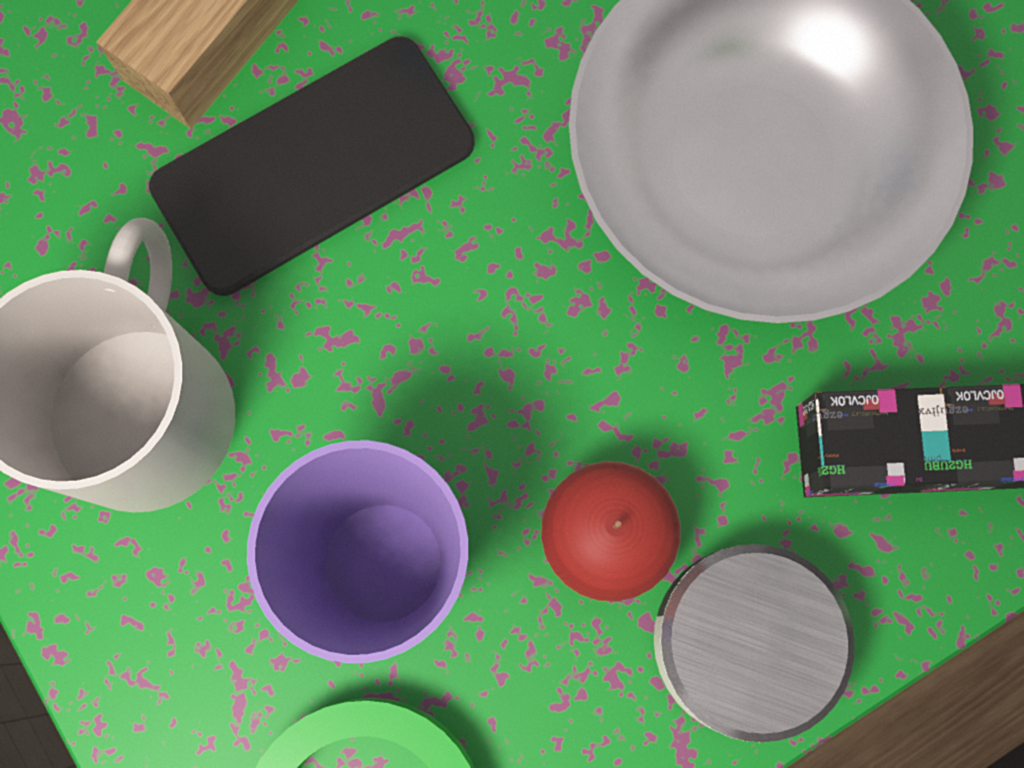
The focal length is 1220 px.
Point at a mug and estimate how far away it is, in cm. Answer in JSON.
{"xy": [109, 385], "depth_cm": 58.5}
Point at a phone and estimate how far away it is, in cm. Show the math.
Position in the image: (311, 165)
Endpoints: (178, 241), (444, 87)
Apparent size = √((444 − 178)² + (241 − 87)²) = 307 px
Actual size ≈ 15.1 cm
Depth = focal length × actual size / apparent size = 1220 × 15.1 / 307 = 60.0 cm
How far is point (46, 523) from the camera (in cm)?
57.6
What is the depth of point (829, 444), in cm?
54.5
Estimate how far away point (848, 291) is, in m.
0.566
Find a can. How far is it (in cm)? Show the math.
Position in the image: (754, 643)
Endpoints: (654, 643), (854, 643)
Apparent size = 854 − 654 = 200 px
Actual size ≈ 8.7 cm
Depth = focal length × actual size / apparent size = 1220 × 8.7 / 200 = 53.1 cm
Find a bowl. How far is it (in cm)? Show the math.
Position in the image: (772, 148)
Endpoints: (573, 161), (971, 161)
Apparent size = 971 − 573 = 398 px
Actual size ≈ 18.4 cm
Depth = focal length × actual size / apparent size = 1220 × 18.4 / 398 = 56.4 cm
